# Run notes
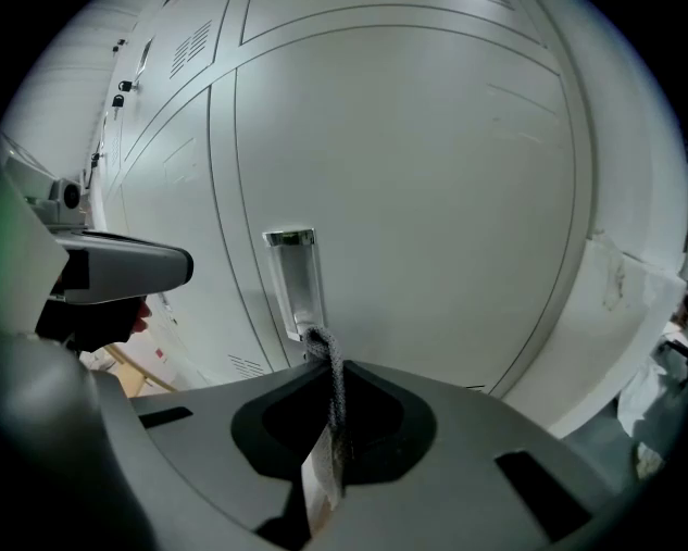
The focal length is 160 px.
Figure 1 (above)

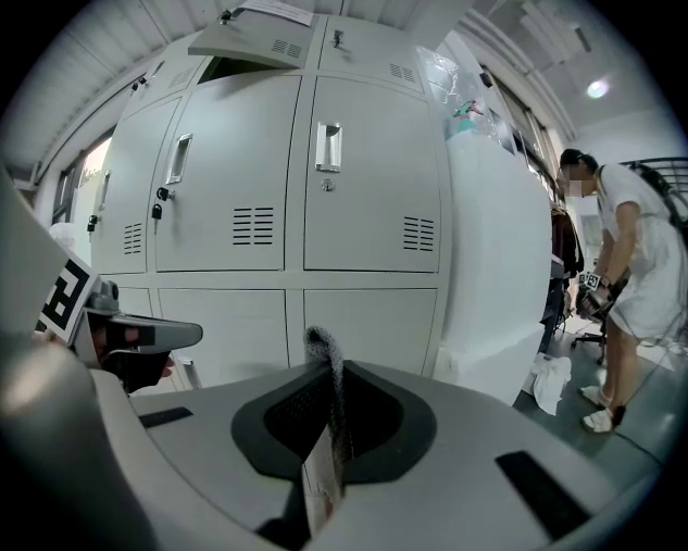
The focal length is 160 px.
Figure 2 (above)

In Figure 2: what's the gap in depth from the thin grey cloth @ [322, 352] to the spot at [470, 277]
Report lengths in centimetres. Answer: Roughly 18.4 centimeters.
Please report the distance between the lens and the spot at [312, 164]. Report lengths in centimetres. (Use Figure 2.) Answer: Roughly 23.5 centimeters.
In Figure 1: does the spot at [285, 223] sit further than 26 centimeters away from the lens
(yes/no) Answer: No.
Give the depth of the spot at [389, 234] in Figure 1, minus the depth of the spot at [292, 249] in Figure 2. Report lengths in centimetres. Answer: -14.6 centimeters.
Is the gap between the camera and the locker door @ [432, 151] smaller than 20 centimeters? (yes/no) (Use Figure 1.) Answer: Yes.
